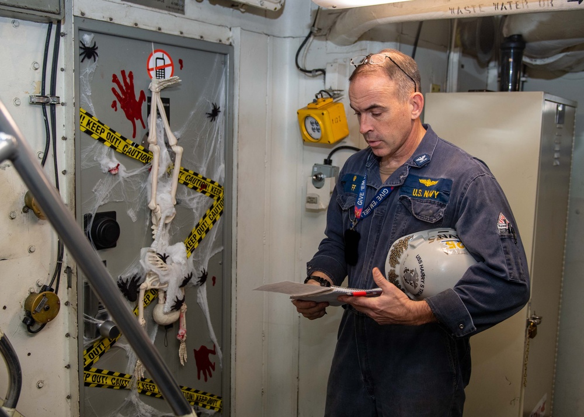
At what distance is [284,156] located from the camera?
2885 mm

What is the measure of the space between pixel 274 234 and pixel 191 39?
1116mm

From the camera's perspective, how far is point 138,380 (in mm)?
2346

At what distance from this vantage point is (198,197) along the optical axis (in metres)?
2.51

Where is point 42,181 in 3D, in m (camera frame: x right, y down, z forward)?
(-0.39, -0.04, 0.83)

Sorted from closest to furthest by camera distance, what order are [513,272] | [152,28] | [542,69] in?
[513,272] < [152,28] < [542,69]

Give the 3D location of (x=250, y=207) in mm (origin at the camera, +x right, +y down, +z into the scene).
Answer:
(-218, -8, 2770)

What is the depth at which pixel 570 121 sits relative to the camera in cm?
269

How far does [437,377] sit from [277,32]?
1870 mm

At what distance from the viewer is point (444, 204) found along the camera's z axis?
70.8 inches

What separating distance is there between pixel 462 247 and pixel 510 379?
3.67 feet

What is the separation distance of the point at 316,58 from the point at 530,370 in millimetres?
1939

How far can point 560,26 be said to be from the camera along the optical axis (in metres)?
2.55

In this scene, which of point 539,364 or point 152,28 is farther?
point 539,364

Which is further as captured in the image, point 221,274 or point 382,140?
point 221,274

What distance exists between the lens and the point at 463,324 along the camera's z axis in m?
1.66

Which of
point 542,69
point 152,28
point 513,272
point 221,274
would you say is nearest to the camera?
point 513,272

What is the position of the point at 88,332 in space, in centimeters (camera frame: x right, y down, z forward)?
(-83, 50, 215)

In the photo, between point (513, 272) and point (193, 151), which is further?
point (193, 151)

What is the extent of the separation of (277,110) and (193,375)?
56.2 inches

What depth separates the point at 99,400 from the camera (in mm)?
2219

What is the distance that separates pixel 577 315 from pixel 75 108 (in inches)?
116

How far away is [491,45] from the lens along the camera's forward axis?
3.22m
